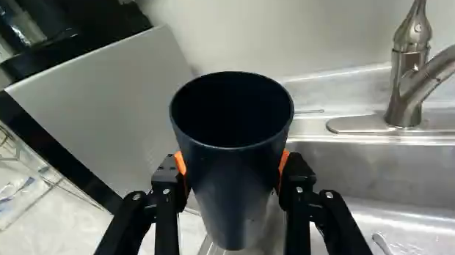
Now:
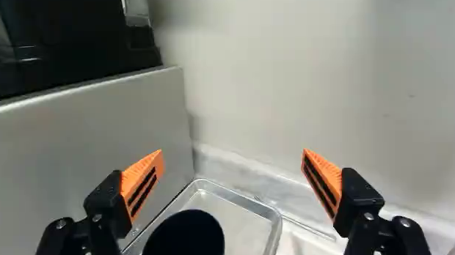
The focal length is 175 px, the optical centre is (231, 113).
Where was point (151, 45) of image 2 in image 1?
[140, 14]
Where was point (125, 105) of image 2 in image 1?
[138, 54]
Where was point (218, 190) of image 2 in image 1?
hidden
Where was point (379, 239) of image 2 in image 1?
on the gripper
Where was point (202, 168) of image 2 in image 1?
hidden
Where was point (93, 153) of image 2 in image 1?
[131, 87]
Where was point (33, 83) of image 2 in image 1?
[82, 48]
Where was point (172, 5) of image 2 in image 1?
out of view
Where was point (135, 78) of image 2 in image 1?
[138, 36]
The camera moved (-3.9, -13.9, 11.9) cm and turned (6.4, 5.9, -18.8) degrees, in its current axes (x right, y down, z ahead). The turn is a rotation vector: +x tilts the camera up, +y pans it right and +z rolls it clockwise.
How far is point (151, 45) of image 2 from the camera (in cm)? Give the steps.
Match in image 1: (140, 14)
Lens distortion: small
Without the rotation = (140, 14) rotated by (-6.4, -5.9, 18.8) degrees = (157, 8)
Shift in y = 8 - 45 = -37 px
Pixels from centre = 8 - 113 = -105 px
Depth = (focal length * move down - pixels from centre * move ahead) / shift = (175 * (-13.9) - (-105) * 11.9) / (-37) = (-2432.5 - (-1249.5)) / (-37) = -1183 / (-37) = 32.0 cm
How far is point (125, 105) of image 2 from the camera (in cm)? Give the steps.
Match in image 1: (138, 54)
Lens distortion: small
Without the rotation = (138, 54) rotated by (-6.4, -5.9, 18.8) degrees = (140, 42)
Shift in y = 42 - 105 = -63 px
Pixels from centre = 42 - 113 = -71 px
Depth = (focal length * move down - pixels from centre * move ahead) / shift = (175 * (-13.9) - (-71) * 11.9) / (-63) = (-2432.5 - (-844.9)) / (-63) = -1587.6 / (-63) = 25.2 cm
